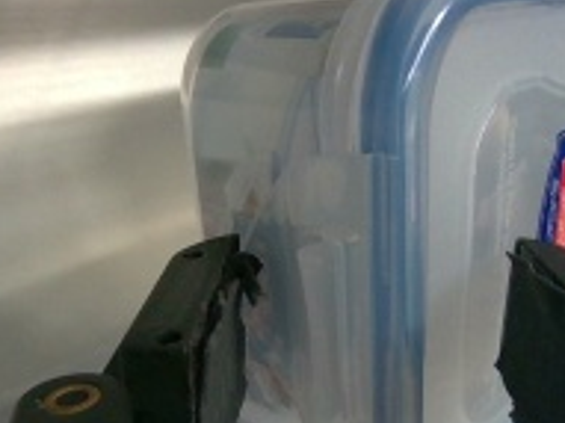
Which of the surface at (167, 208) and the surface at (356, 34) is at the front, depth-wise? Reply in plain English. The surface at (356, 34), it seems.
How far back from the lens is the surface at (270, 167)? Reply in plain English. 10.0cm from the camera.
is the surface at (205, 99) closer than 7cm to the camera no
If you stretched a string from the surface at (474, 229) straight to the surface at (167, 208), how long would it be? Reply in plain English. Approximately 9.3cm.
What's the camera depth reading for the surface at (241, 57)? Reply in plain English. The camera is 10.4cm from the surface at (241, 57).
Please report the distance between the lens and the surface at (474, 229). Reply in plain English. It's roughly 10.1cm from the lens.
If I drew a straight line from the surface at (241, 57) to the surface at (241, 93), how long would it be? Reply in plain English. My estimate is 0.6cm.
